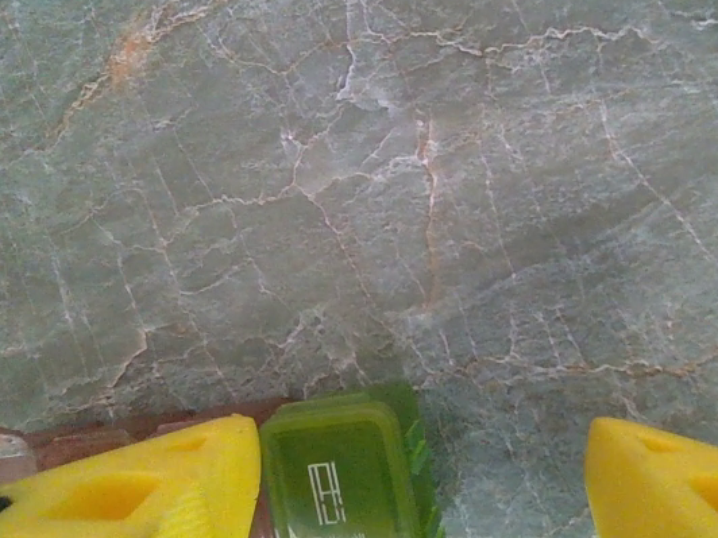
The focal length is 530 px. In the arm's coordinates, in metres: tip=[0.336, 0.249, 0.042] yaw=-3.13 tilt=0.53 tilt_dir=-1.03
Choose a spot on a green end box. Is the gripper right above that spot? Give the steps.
Green end box: at (344, 457)
Where the gripper would land: (454, 403)
Offset right in the image ≈ -0.015 m
Offset up in the image ≈ -0.004 m
Image right, in the arm's axes = (cos(yaw), sin(yaw)) = (cos(-3.13), sin(-3.13)) = (-1.000, -0.012)
Image up, in the arm's axes = (-sin(yaw), cos(yaw)) = (0.012, -1.000)
Move = offset right * image right + offset up * image up = -0.015 * (-1.000, -0.012) + (-0.004) * (0.012, -1.000) = (0.015, 0.004) m
Goal = tip + move = (0.336, 0.249) + (0.015, 0.004) = (0.351, 0.253) m
Length of the move = sqrt(0.015^2 + 0.004^2) = 0.016 m
Lined up (within 0.02 m)? 0.016 < 0.02, so yes
